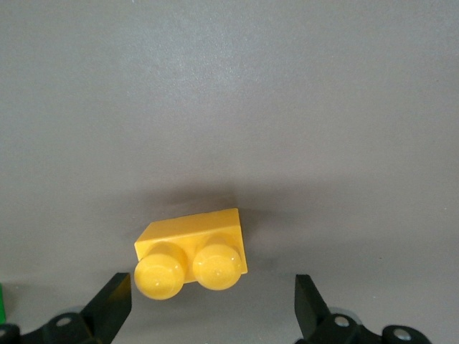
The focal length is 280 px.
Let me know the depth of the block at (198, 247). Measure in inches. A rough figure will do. Around 6 inches.
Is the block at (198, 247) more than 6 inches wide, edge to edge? No
